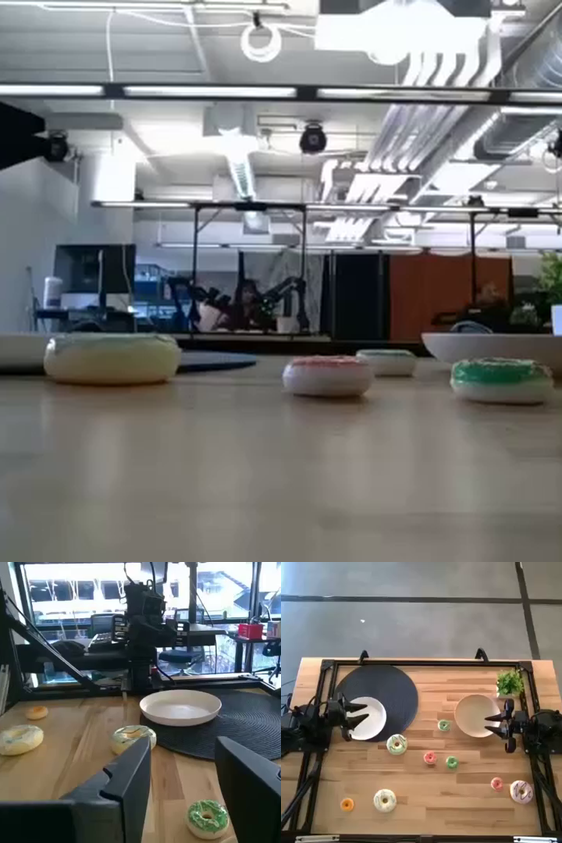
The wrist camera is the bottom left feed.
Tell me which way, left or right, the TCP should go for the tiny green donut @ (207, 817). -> Right
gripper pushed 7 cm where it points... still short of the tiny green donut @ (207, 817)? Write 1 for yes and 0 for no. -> 1
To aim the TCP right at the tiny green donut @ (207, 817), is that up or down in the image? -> Down
